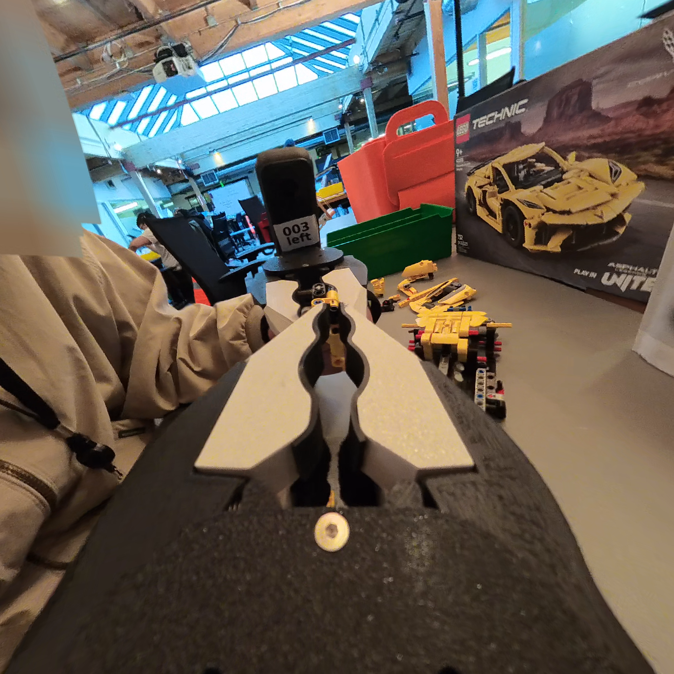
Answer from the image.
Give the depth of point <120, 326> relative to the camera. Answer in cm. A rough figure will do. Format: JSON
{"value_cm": 37}
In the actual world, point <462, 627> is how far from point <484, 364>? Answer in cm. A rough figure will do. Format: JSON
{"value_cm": 26}
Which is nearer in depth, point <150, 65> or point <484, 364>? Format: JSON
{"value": "point <484, 364>"}
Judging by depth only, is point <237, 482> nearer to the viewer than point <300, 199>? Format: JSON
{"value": true}
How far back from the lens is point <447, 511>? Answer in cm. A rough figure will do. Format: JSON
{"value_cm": 6}
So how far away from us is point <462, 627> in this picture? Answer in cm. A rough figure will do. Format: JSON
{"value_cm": 4}
